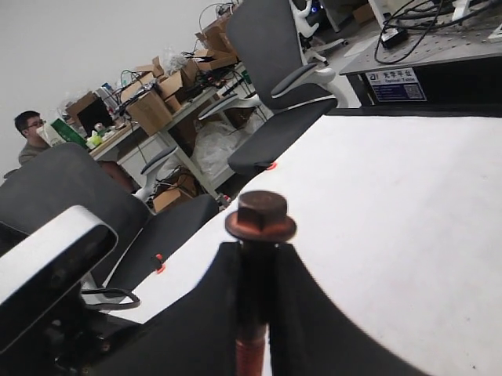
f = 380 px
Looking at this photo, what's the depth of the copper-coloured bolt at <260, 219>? 0.097 metres
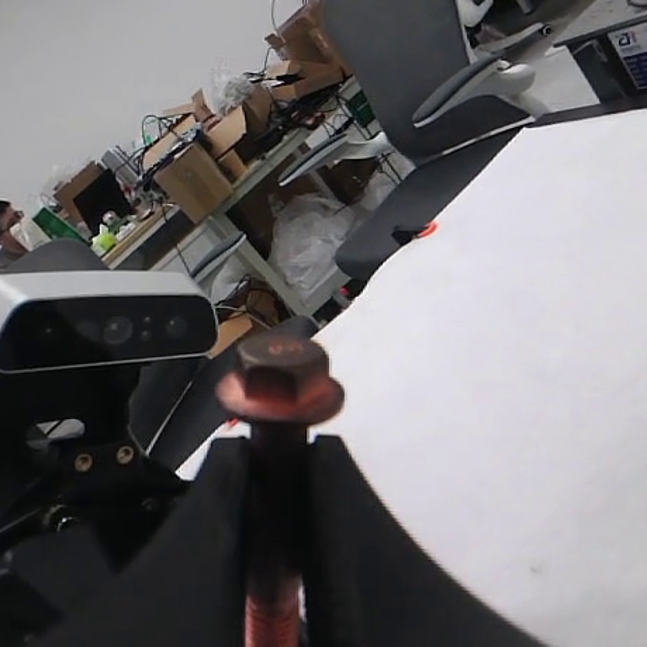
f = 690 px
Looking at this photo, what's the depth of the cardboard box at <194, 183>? 2.404 metres
